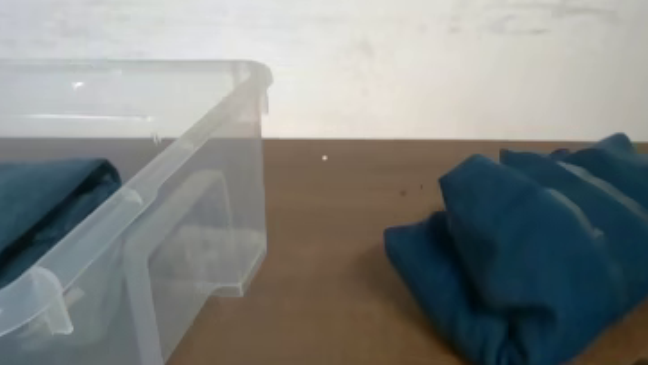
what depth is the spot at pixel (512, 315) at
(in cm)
From the lens, the spot at pixel (512, 315) is about 28.7 cm away.
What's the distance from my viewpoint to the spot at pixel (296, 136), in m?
The z-distance from the camera to the spot at pixel (296, 136) is 0.647 m.
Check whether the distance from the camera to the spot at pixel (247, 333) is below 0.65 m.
Yep
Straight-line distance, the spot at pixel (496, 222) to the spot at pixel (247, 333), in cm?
The spot at pixel (496, 222) and the spot at pixel (247, 333) sit about 17.3 cm from each other.
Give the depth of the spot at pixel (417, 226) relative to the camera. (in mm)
From the viewpoint of this photo, the spot at pixel (417, 226) is 341 mm away.
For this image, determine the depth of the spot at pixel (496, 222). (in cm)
From where the picture was taken, the spot at pixel (496, 222) is about 28.4 cm away.
